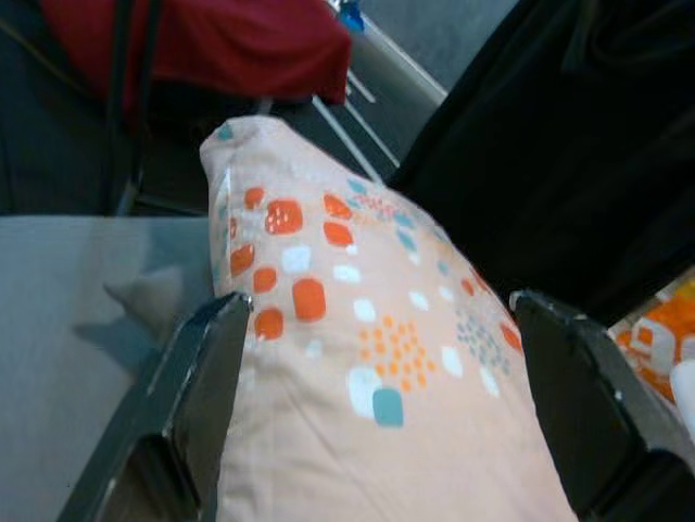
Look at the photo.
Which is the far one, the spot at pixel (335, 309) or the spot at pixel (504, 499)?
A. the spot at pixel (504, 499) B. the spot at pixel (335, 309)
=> B
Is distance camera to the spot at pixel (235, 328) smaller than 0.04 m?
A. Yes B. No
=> B
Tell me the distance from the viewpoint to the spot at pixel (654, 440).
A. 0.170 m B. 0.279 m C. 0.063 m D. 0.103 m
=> C
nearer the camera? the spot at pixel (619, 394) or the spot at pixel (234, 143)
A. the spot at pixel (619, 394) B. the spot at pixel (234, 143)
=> A
